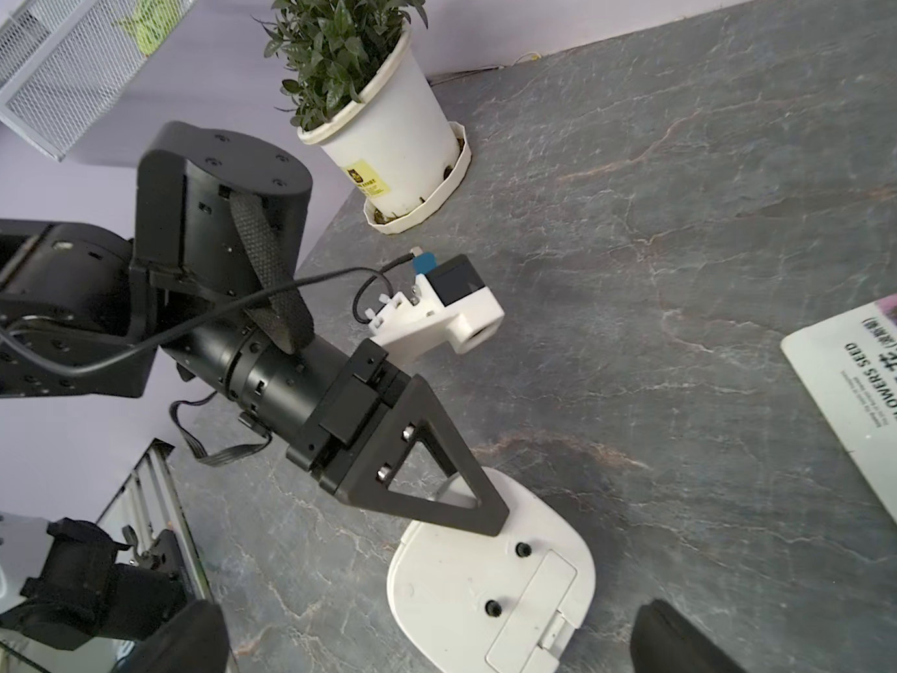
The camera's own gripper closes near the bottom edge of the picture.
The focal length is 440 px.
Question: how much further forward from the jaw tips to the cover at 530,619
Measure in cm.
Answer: 8.0 cm.

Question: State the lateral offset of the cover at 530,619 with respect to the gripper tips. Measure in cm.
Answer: Right: 5.1 cm.

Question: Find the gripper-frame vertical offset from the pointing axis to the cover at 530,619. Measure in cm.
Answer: Down: 10.4 cm.

